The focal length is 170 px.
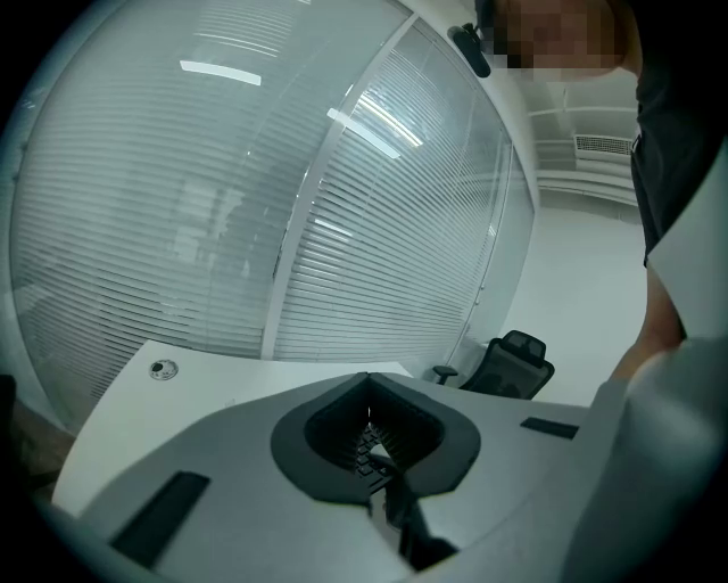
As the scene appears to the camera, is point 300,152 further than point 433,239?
No

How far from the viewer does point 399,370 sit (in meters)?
0.585

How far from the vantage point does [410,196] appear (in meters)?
0.503

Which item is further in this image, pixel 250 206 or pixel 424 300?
pixel 424 300

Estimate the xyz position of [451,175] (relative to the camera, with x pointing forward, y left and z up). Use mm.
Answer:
(565, -344, 457)

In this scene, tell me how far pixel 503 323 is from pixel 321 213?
194.6 cm

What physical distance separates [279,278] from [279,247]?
73 millimetres

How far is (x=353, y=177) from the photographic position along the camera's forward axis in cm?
40.2

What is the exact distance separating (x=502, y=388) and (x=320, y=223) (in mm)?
1383

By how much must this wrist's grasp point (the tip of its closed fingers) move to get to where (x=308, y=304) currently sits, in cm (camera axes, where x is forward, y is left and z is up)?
(34.0, 15.8, 1.6)

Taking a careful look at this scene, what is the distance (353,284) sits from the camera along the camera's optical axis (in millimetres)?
498

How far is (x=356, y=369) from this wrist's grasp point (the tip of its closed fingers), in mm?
449

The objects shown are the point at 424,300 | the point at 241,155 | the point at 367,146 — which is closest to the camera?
the point at 241,155

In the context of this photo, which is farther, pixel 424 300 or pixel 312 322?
pixel 424 300

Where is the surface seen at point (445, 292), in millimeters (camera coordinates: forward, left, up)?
(742, -371, -5)

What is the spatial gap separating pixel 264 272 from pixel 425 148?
0.644 meters

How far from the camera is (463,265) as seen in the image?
0.763 m

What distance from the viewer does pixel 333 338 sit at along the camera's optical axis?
520mm

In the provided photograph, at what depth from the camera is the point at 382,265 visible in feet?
1.742

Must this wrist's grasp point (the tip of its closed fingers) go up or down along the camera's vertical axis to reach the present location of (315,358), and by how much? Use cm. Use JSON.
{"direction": "down", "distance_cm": 15.6}

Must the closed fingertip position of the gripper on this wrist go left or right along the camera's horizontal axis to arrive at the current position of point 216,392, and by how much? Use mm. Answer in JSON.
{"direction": "left", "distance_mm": 298}

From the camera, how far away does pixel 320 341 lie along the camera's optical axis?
49.9 centimetres

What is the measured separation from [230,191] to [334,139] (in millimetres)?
272

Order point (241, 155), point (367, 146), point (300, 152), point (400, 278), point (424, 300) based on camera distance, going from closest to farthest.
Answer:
point (241, 155) → point (300, 152) → point (367, 146) → point (400, 278) → point (424, 300)

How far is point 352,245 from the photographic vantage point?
46.2 centimetres

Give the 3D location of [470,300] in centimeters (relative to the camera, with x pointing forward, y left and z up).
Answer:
(89.7, -61.1, -5.3)

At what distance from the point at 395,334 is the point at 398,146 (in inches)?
25.68
